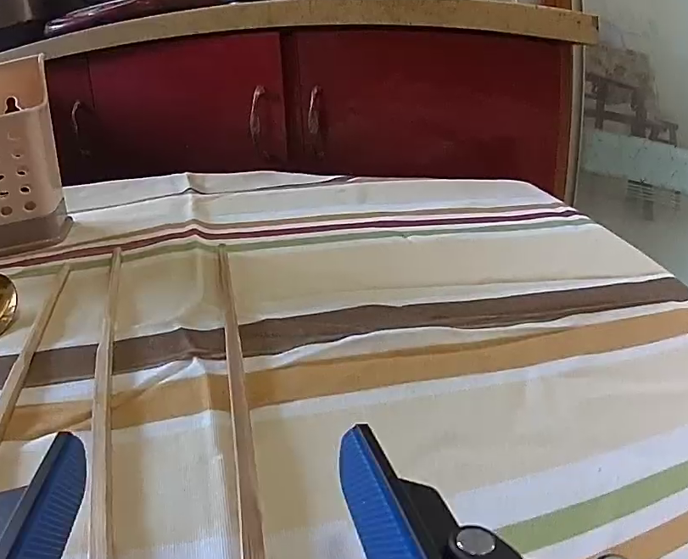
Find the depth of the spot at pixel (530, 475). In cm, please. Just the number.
16.6

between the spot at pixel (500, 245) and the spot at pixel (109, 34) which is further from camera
spot at pixel (109, 34)

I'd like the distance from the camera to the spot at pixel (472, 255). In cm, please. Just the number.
33.2

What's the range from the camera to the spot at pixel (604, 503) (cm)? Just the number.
15.3

